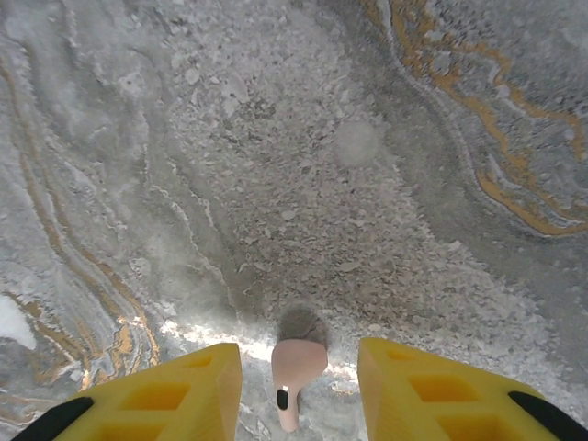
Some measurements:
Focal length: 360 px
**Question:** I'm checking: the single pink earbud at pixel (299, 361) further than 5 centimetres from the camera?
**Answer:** Yep

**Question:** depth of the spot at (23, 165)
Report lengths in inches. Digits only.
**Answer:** 4.2

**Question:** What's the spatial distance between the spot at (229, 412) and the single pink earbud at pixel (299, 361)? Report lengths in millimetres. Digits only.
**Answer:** 27

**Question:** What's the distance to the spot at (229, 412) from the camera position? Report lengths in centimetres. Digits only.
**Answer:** 8.1

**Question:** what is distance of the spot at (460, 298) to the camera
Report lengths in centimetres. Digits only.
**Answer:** 10.2

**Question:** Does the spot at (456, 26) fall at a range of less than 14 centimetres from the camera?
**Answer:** Yep

